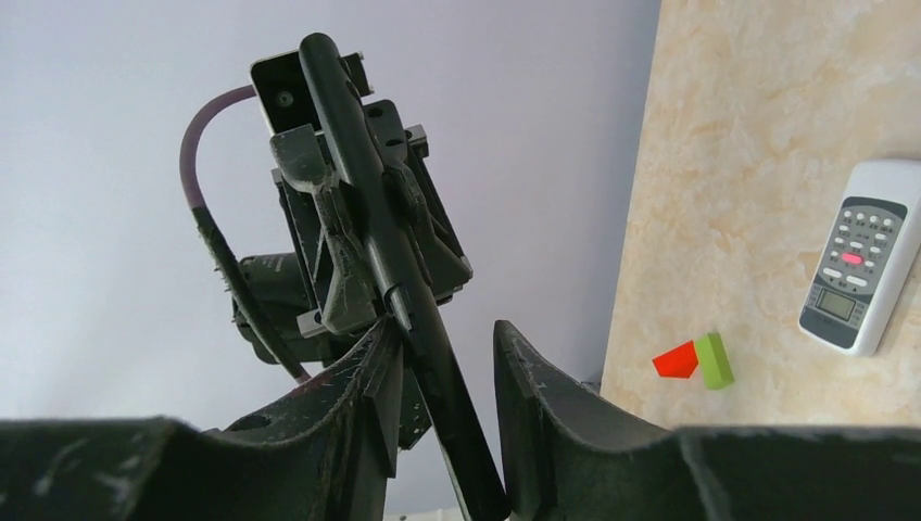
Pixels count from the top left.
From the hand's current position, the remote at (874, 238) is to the right.
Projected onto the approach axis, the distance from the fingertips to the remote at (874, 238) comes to 0.132 metres.
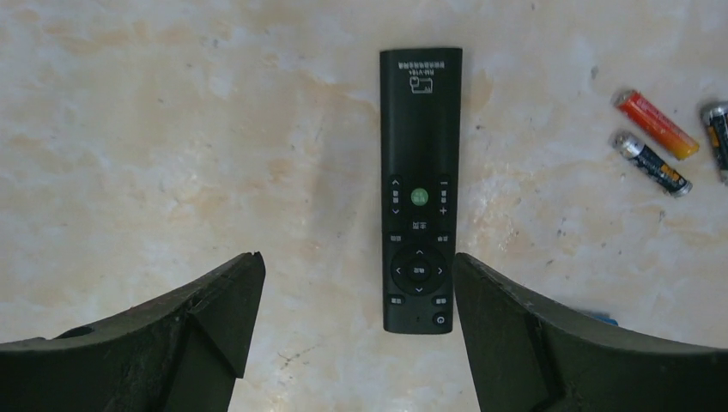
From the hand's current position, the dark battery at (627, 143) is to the right.
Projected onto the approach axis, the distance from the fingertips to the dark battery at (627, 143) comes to 0.059 metres.
